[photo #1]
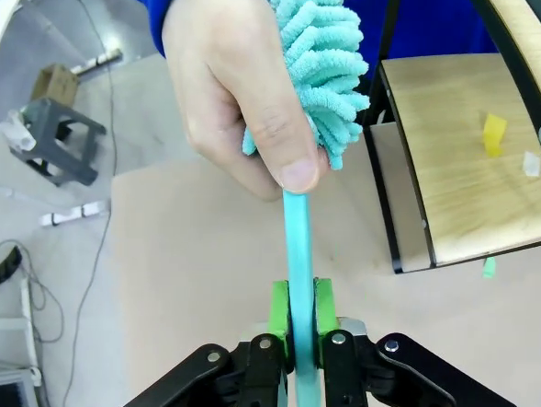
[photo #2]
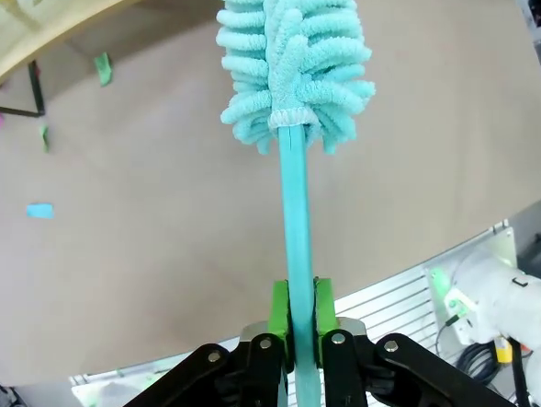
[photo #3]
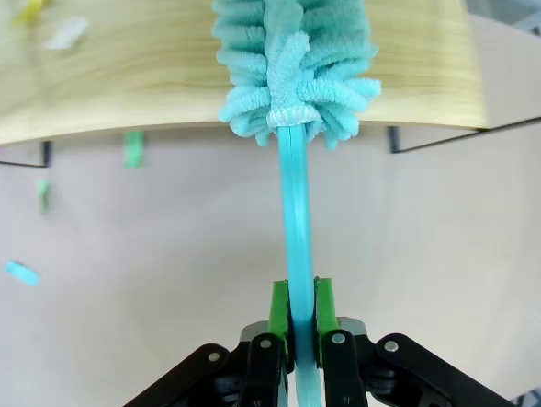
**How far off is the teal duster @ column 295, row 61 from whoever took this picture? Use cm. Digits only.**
10

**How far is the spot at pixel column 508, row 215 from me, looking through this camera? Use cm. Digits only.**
37

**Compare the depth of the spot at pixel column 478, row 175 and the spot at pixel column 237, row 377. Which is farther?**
spot at pixel column 478, row 175

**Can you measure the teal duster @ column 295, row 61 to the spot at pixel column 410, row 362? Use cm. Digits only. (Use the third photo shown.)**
10

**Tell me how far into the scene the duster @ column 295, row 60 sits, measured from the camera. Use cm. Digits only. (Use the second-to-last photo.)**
10

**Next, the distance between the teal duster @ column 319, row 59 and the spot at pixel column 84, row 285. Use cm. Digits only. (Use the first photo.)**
166

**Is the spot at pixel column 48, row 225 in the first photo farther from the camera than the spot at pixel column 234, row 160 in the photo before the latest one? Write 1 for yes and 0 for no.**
1

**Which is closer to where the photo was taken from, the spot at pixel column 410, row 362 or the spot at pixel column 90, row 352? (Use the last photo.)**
spot at pixel column 410, row 362

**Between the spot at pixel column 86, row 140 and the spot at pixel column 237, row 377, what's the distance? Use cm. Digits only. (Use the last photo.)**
32

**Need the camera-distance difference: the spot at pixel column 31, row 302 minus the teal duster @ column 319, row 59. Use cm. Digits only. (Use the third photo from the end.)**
133

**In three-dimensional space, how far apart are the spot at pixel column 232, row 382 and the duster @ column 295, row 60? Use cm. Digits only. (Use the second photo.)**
11

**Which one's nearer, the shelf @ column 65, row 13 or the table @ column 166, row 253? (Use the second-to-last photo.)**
shelf

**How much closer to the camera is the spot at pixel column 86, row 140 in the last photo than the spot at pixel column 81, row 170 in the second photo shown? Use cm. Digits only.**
8

